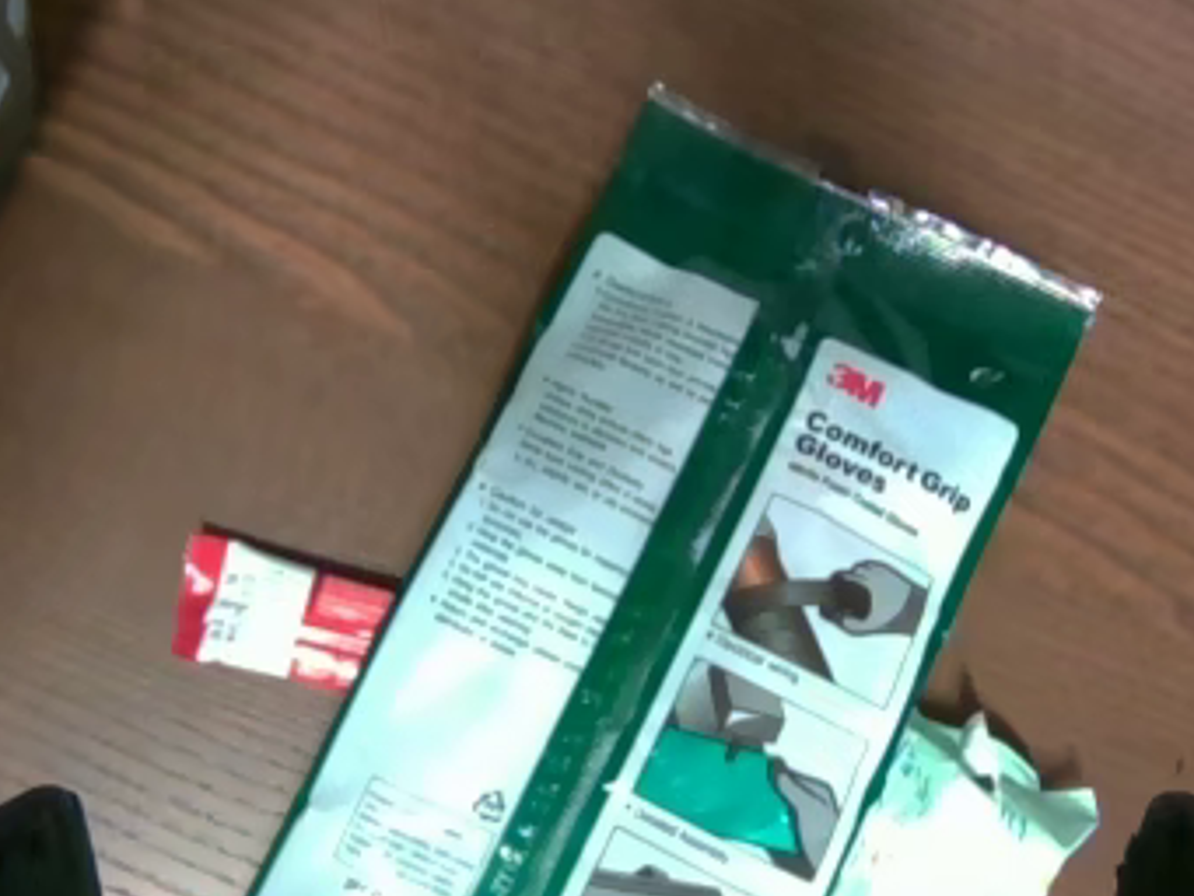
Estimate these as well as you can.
The estimated length of the small red packet at column 285, row 614 is 5.2 centimeters.
The small red packet at column 285, row 614 is approximately 3.2 centimeters in width.
In camera coordinates, the small red packet at column 285, row 614 has a depth of 30.4 centimeters.
